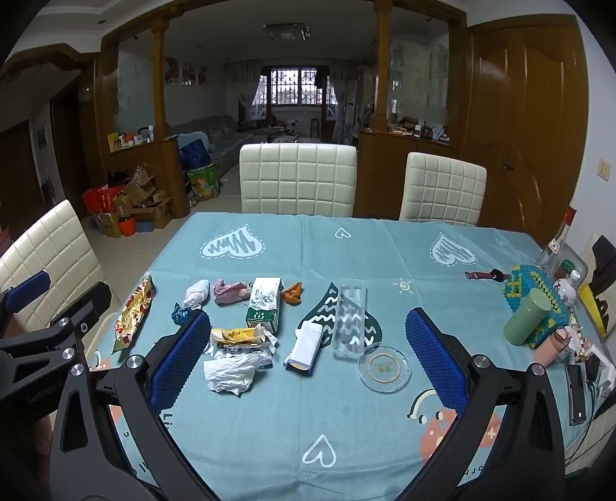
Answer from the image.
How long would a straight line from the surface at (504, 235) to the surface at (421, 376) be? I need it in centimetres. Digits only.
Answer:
73.5
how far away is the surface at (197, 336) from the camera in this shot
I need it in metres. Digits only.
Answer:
0.095
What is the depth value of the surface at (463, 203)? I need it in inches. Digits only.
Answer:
32.1
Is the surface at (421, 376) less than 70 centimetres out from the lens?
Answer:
yep
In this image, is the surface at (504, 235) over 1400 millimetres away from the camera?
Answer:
nope
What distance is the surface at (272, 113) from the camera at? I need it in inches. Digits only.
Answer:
203.6
